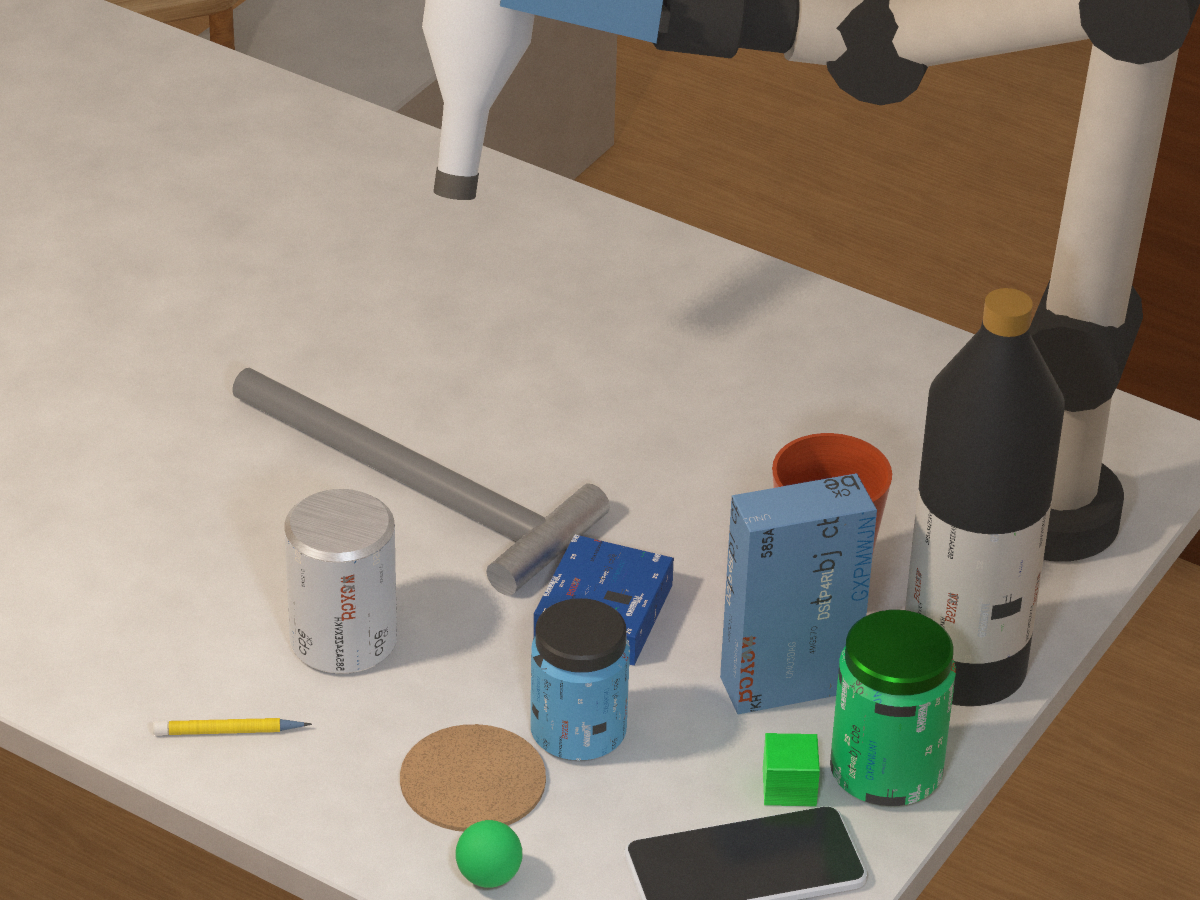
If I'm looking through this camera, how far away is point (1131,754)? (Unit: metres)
3.57

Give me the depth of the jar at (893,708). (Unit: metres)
2.15

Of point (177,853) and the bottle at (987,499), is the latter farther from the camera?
no

